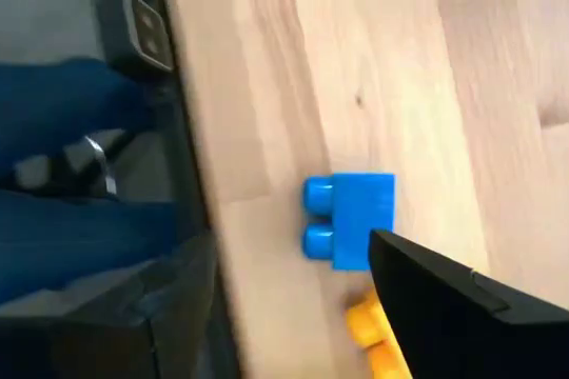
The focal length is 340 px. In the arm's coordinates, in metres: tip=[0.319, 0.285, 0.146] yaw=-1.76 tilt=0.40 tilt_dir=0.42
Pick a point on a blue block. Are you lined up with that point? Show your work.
Blue block: at (349, 219)
Going straight down, the gripper lands at: (323, 212)
Offset right in the picture ~ 0.016 m
Offset up in the picture ~ -0.004 m
Picture right, in the arm's axes = (cos(yaw), sin(yaw)) = (cos(-1.76), sin(-1.76)) = (-0.188, -0.982)
Picture up, in the arm's axes = (-sin(yaw), cos(yaw)) = (0.982, -0.188)
Move = offset right * picture right + offset up * picture up = 0.016 * (-0.188, -0.982) + (-0.004) * (0.982, -0.188) = (-0.007, -0.015) m
Goal = tip + move = (0.319, 0.285) + (-0.007, -0.015) = (0.312, 0.270) m
Distance to move = sqrt((-0.007)**2 + (-0.015)**2) = 0.017 m
Lined up (within 0.02 m)? 0.017 < 0.02, so yes
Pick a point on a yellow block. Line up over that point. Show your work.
Yellow block: at (372, 326)
Going straight down, the gripper lands at: (323, 212)
Offset right in the picture ~ 0.031 m
Offset up in the picture ~ -0.073 m
Picture right, in the arm's axes = (cos(yaw), sin(yaw)) = (cos(-1.76), sin(-1.76)) = (-0.188, -0.982)
Picture up, in the arm's axes = (-sin(yaw), cos(yaw)) = (0.982, -0.188)
Move = offset right * picture right + offset up * picture up = 0.031 * (-0.188, -0.982) + (-0.073) * (0.982, -0.188) = (-0.078, -0.017) m
Goal = tip + move = (0.319, 0.285) + (-0.078, -0.017) = (0.241, 0.268) m
Distance to move = sqrt((-0.078)**2 + (-0.017)**2) = 0.080 m
Lined up before the move (within 0.02 m)? 0.080 >= 0.02, so no
